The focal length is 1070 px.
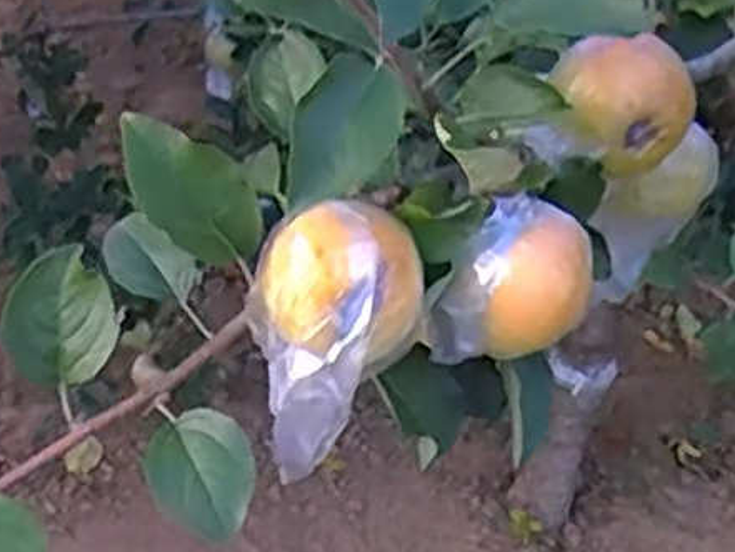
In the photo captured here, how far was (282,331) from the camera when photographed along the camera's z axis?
0.36 metres

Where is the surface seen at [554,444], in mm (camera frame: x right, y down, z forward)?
(272, 245, 1565)

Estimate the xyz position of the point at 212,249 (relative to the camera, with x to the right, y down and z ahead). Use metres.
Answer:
(-0.053, -0.009, 0.369)

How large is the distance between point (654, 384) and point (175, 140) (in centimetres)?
165.3

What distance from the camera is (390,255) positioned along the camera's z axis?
1.177 ft

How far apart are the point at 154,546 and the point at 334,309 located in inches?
53.23

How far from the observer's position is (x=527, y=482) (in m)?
1.66

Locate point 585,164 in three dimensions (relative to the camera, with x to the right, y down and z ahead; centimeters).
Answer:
(8.5, -4.3, 42.3)

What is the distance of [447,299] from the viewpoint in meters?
0.39

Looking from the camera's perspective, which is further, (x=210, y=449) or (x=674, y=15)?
(x=674, y=15)

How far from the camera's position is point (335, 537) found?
1680 mm

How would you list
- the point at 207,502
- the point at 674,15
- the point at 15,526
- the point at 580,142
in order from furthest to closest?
the point at 674,15, the point at 580,142, the point at 207,502, the point at 15,526

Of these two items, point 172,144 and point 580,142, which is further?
point 580,142

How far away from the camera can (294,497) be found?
170.4 centimetres

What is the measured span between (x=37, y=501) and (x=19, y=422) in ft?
0.53

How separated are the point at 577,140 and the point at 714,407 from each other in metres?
1.54

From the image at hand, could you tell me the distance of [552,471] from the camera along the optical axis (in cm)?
157.0

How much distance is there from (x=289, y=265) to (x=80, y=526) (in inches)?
55.60

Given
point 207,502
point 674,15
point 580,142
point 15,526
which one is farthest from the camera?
point 674,15

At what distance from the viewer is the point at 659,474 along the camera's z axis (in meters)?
1.76

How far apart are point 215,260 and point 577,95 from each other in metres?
0.16

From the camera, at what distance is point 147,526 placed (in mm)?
1631

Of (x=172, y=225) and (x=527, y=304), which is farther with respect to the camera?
(x=527, y=304)
